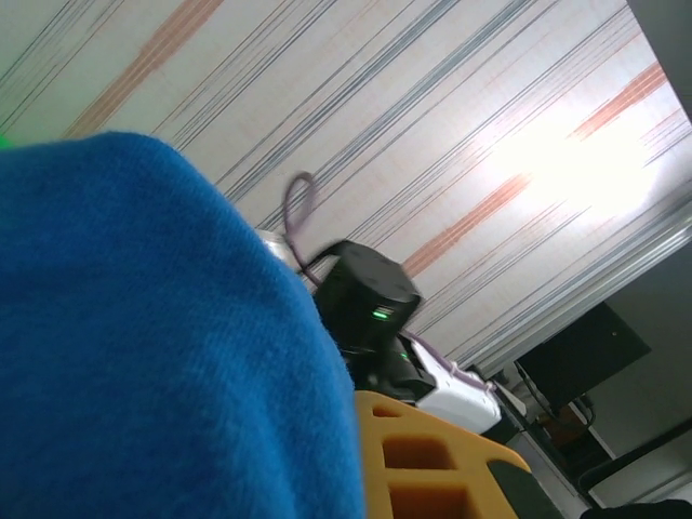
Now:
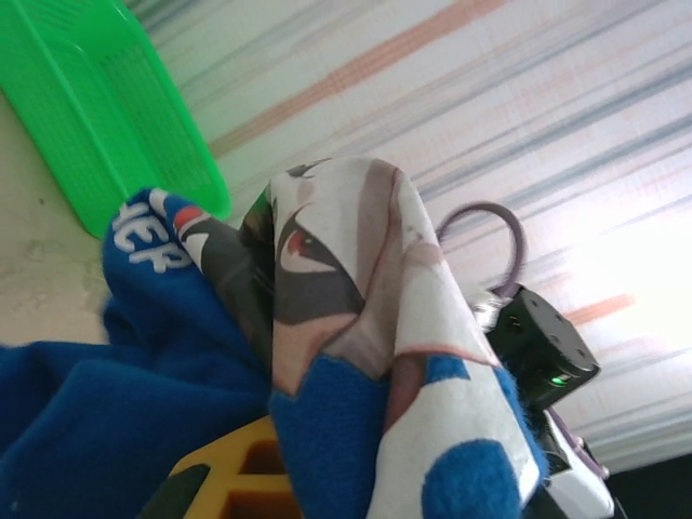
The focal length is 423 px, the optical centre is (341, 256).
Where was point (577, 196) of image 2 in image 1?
[428, 112]
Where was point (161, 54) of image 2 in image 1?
out of view
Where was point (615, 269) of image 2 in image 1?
[482, 173]
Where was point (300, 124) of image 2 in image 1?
[129, 113]
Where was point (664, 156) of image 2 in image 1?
[496, 52]
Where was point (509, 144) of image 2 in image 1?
[349, 77]
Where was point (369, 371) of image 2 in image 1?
moved
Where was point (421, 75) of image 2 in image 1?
[237, 26]
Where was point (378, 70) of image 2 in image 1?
[191, 32]
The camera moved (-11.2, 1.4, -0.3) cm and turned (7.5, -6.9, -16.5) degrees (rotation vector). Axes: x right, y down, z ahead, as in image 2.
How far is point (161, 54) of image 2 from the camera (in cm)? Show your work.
Same point in image 1: out of view, so can't triangulate
Estimated depth ≈ 70.5 cm
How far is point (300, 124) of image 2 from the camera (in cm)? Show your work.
Same point in image 1: (129, 113)
Lens distortion: small
Corrected for the turn = (129, 113) rotated by (-7.5, 6.9, 16.5) degrees = (233, 134)
Shift in x = 233 − 300 = -67 px
Pixels from centre = 233 − 341 = -108 px
Depth = (focal length × move right − pixels from centre × move ahead) ÷ shift = (423 × (-11.2) − (-108) × (-0.3)) ÷ (-67) = (-4737.6 − 32.4) ÷ (-67) = -4770 ÷ (-67) = 71.2 cm
